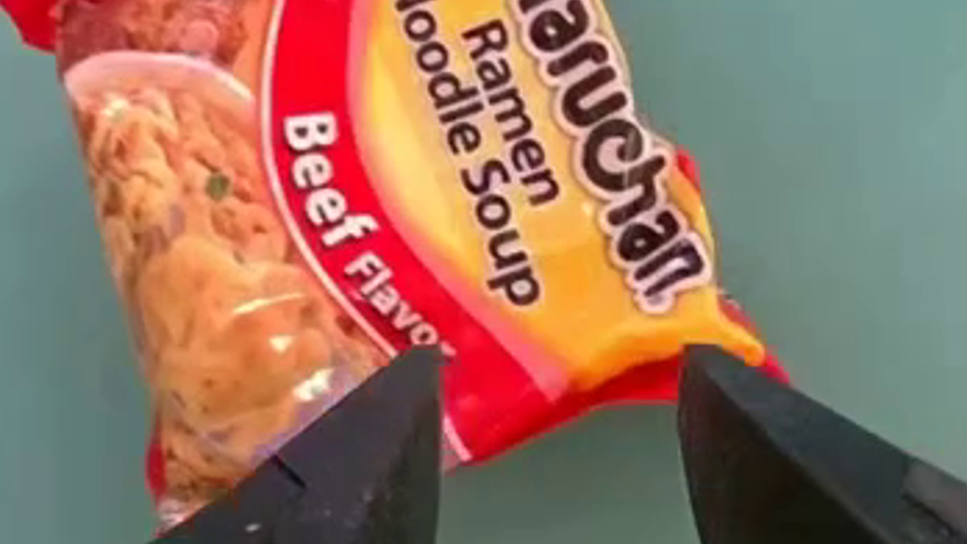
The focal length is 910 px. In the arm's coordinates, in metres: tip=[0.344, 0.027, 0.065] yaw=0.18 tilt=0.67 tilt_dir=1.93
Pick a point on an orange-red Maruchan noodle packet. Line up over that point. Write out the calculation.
Orange-red Maruchan noodle packet: pixel (384, 179)
Going straight down, the gripper lands at: (602, 448)
Error right in the picture ≈ -0.037 m
Error up in the picture ≈ 0.045 m
Picture right, in the arm's axes = (cos(yaw), sin(yaw)) = (cos(0.18), sin(0.18)) = (0.984, 0.179)
Picture up, in the arm's axes = (-sin(yaw), cos(yaw)) = (-0.179, 0.984)
Move = error right × picture right + error up × picture up = -0.037 × (0.984, 0.179) + 0.045 × (-0.179, 0.984) = (-0.044, 0.038) m
New position = tip + move = (0.344, 0.027) + (-0.044, 0.038) = (0.300, 0.065) m
Length of the move = √((-0.044)² + 0.038²) = 0.058 m
Lined up before moving (within 0.02 m)? 0.058 ≥ 0.02, so no
